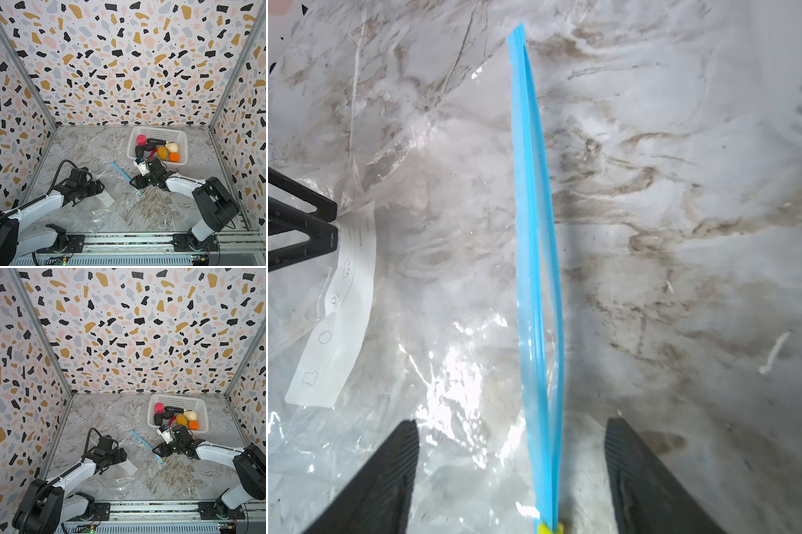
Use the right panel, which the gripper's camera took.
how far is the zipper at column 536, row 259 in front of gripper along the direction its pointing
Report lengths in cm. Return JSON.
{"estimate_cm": 8.2}

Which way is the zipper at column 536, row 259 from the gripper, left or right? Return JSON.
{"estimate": "right"}

